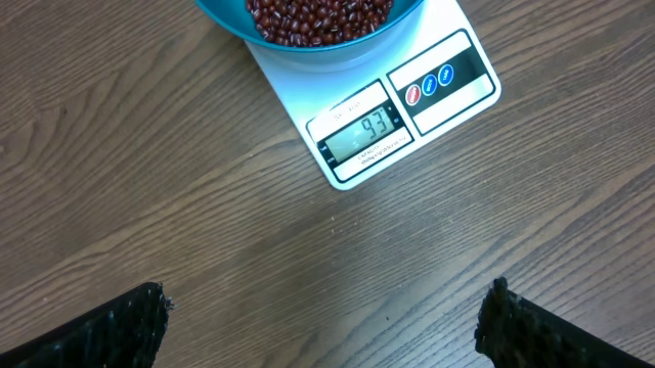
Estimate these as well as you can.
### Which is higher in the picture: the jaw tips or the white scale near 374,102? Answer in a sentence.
In the picture, the white scale near 374,102 appears higher than the jaw tips.

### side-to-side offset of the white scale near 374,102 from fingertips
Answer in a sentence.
The side-to-side move that centers the gripper on the white scale near 374,102 is 3.5 cm right.

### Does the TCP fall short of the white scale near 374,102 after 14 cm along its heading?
Yes.

